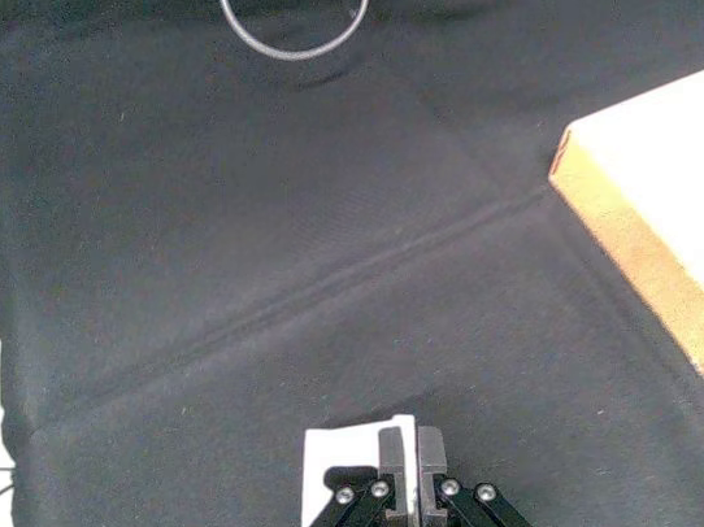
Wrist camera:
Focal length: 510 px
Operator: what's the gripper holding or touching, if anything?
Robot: a flat-sided white piece
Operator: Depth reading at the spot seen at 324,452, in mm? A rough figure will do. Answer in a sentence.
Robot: It's 206mm away.
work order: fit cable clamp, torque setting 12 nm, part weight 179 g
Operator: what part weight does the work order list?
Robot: the part weight is listed as 179 g.
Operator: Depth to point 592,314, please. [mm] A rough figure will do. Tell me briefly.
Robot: About 235mm from the camera.
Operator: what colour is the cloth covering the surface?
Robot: it's a dark grey, close to black.
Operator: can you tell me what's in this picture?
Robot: a robot gripper with a white piece at its fingers is over a creased dark cloth, with a tan and white box-like object on the right, a thin grey loop at the top and a bit of something white at the left edge.
